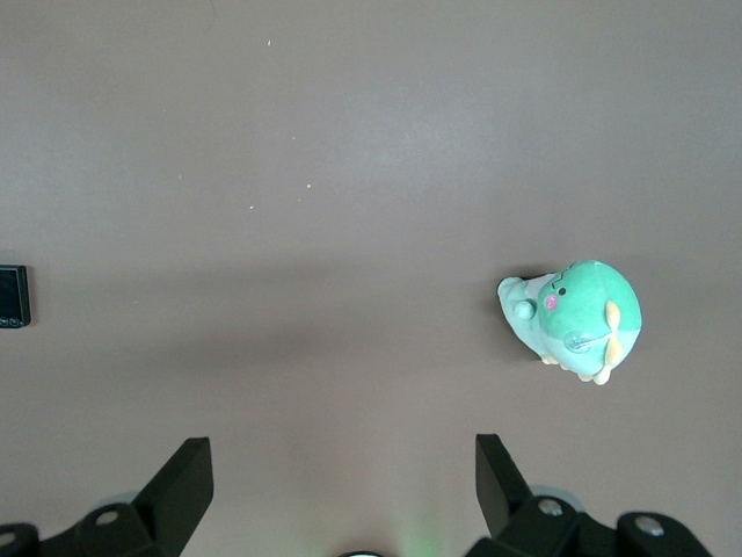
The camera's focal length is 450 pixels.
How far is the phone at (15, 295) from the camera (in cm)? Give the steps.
Real size ≈ 8.5 cm
Edge pixels: (15, 265), (15, 327)
Apparent size = 327 - 265 = 62 px
Distance = focal length * real size / apparent size = 450 * 8.5 / 62 = 61.7 cm
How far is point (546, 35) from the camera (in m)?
0.565
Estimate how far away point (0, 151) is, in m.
0.565
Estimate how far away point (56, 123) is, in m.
0.562
